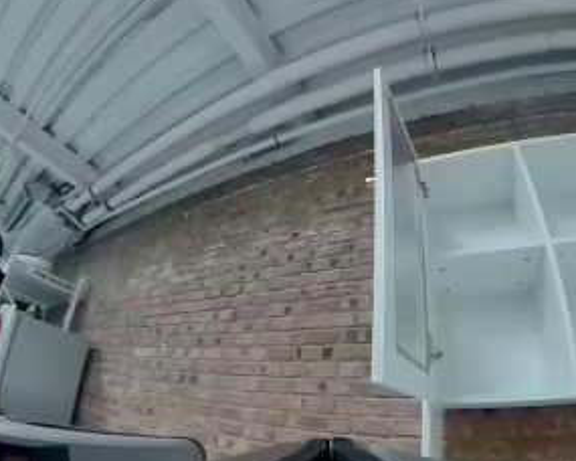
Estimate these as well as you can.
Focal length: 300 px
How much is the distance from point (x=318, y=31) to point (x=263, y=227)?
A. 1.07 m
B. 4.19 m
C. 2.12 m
A.
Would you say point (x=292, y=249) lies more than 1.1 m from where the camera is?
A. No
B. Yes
B.
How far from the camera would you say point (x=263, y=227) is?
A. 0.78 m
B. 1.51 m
B.
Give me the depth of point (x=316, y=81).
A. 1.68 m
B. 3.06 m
A.
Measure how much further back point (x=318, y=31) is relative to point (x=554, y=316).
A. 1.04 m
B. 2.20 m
A.
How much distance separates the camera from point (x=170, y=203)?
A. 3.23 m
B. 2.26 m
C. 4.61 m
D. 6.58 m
B.
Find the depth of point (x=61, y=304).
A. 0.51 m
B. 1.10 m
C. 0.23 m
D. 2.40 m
D.
